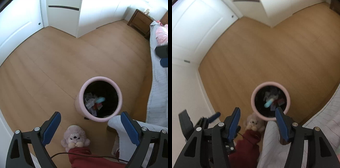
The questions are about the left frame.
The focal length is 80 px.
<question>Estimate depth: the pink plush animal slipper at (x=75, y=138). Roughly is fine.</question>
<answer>Approximately 14 in.</answer>
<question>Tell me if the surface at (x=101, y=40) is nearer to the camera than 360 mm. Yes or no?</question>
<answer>No</answer>
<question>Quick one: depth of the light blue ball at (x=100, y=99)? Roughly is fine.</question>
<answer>I'd say 16 in.</answer>
